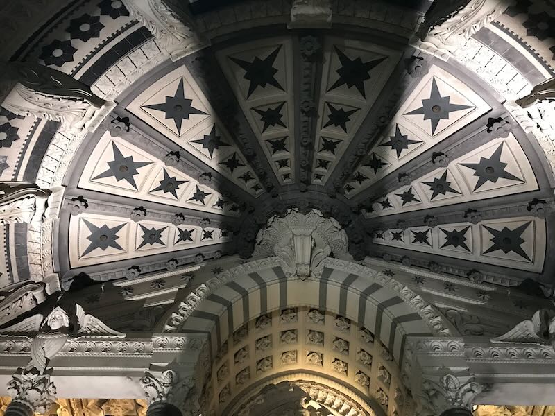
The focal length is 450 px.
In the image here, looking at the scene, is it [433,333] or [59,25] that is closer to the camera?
[59,25]

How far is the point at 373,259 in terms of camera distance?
24.5ft

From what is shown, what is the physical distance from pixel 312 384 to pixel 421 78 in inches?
229

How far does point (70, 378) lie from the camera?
5.70 meters

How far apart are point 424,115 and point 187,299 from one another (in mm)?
4239

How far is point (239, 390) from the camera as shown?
8266 millimetres

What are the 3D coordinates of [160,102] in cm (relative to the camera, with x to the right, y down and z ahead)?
(-154, -139, 598)

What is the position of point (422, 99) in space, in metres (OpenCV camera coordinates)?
(1.90, -1.42, 5.94)

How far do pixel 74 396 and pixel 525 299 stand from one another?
636 cm

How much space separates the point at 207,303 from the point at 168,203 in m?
1.62

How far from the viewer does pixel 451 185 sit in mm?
6605

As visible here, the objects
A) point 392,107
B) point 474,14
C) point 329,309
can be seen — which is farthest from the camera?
point 329,309

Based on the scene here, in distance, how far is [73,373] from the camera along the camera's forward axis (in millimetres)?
5734

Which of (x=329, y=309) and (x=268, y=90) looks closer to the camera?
(x=268, y=90)

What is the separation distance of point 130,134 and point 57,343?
2898 mm

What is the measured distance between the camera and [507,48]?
17.3ft

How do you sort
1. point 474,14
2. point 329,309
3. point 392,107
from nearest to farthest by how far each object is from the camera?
point 474,14
point 392,107
point 329,309

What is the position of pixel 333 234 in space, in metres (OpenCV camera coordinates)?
(0.91, 0.44, 7.45)

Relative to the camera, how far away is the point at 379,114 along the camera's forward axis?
20.2 feet

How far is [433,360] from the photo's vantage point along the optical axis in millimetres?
5777

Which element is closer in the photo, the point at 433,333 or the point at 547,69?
the point at 547,69

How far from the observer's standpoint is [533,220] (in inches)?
250

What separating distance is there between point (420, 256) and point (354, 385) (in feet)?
9.22
